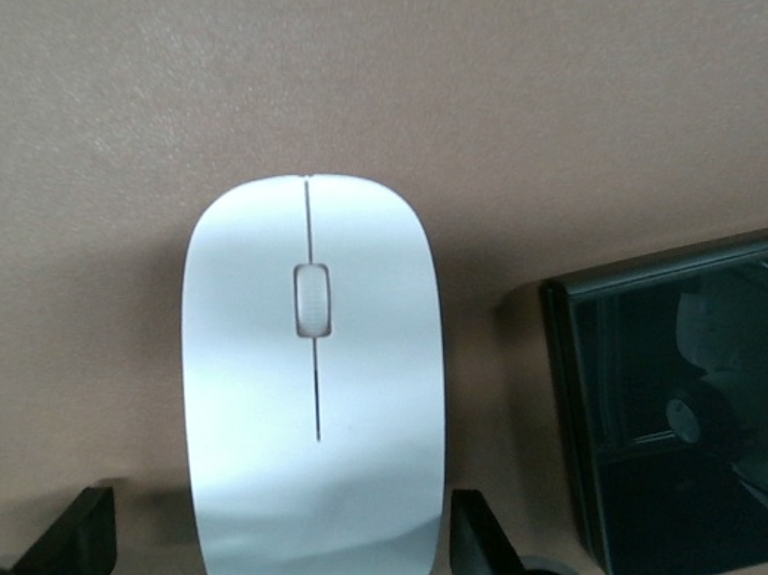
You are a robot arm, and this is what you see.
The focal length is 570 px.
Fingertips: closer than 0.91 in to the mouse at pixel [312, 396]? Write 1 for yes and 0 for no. 0
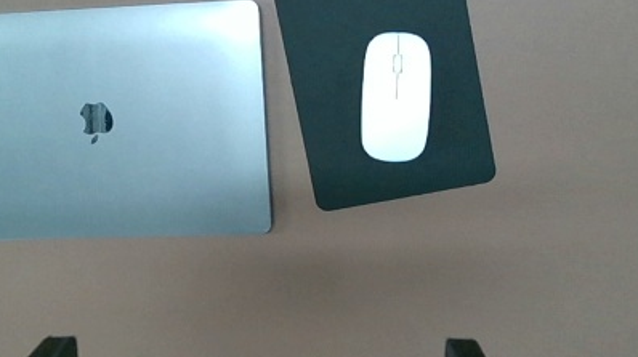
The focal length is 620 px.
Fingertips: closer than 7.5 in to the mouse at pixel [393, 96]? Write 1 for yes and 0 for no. 0
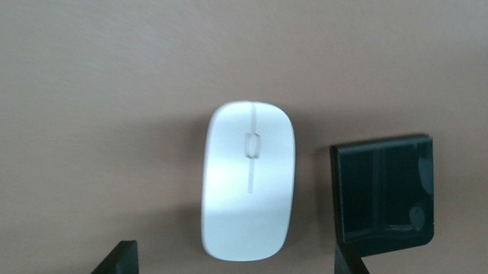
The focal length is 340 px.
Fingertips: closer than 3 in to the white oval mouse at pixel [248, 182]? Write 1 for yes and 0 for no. 1
